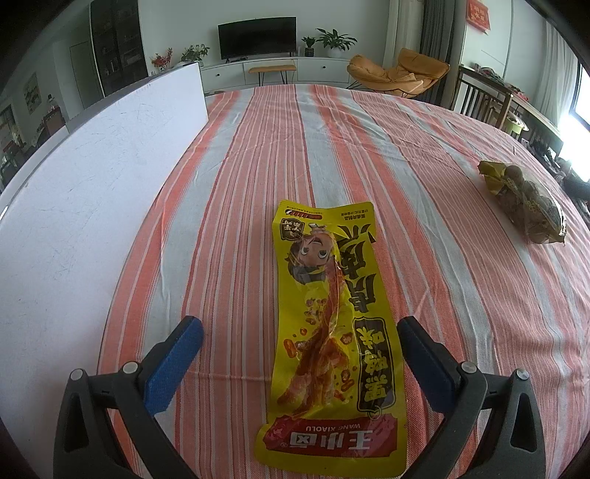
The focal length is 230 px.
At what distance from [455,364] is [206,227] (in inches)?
6.62

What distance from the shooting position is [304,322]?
4.50 inches

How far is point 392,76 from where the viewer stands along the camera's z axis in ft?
4.276

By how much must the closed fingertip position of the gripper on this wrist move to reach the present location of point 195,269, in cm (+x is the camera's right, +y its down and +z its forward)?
(-6.6, -2.4, 0.5)

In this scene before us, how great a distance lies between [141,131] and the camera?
5.42 inches

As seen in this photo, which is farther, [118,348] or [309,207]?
[309,207]

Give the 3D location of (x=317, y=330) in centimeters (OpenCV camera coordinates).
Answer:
(1.0, 3.9, 11.1)

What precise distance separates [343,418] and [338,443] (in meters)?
0.014

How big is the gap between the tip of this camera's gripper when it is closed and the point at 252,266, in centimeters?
3.9

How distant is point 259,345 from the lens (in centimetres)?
10.9

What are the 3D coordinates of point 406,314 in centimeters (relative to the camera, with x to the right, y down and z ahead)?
(6.2, 3.5, 11.7)

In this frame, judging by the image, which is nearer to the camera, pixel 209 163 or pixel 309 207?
pixel 309 207

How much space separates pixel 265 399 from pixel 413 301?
9.9 centimetres

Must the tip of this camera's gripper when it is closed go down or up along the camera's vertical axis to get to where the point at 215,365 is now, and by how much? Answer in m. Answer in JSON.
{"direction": "down", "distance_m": 0.023}

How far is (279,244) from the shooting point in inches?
5.60

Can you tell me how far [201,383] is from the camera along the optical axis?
0.095 meters

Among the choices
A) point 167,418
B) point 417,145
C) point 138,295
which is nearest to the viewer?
point 167,418

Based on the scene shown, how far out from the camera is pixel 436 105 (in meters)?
1.737

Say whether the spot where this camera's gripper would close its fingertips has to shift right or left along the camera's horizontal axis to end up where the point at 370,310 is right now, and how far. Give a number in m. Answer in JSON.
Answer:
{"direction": "right", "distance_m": 0.039}

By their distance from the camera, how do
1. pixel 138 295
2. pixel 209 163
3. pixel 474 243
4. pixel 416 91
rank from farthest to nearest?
pixel 416 91
pixel 209 163
pixel 474 243
pixel 138 295

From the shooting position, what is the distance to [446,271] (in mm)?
133

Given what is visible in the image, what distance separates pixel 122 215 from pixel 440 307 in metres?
0.229

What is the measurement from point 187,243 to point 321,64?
106.78 inches

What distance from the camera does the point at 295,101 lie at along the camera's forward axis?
32.3 cm

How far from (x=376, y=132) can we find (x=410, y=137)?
5.1 centimetres

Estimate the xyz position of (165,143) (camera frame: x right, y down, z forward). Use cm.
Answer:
(-13.5, -11.1, 18.4)
